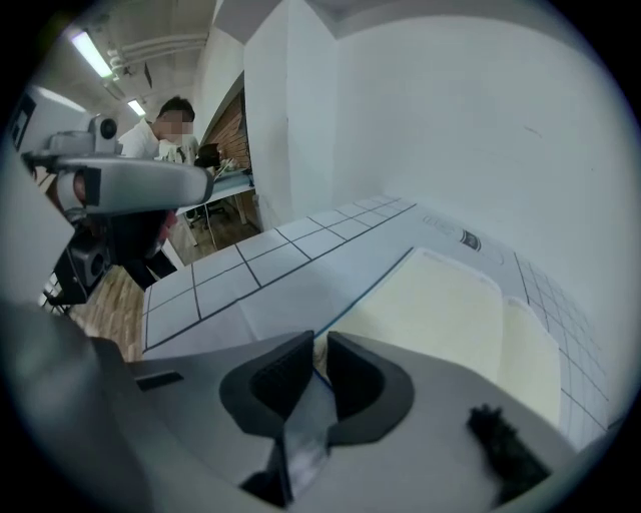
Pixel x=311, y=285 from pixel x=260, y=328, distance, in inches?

2.6 inches

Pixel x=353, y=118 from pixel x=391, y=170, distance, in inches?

8.7 inches

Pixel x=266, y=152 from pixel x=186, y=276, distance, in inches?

22.0 inches

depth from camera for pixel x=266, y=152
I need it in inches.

20.0 inches

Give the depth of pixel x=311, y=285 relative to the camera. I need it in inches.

6.3 inches

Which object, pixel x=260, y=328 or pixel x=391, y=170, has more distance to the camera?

pixel x=391, y=170

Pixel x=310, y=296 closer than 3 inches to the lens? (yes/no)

no

